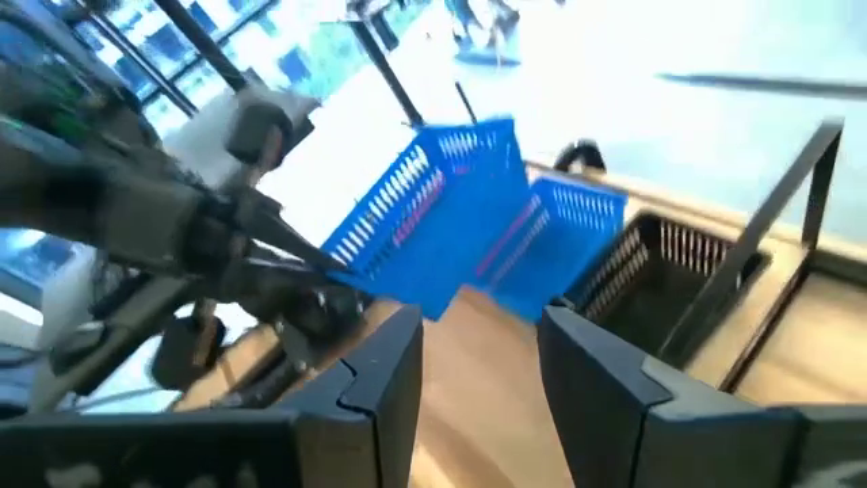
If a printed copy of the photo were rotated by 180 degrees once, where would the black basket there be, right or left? left
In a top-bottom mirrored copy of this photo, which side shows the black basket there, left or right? right
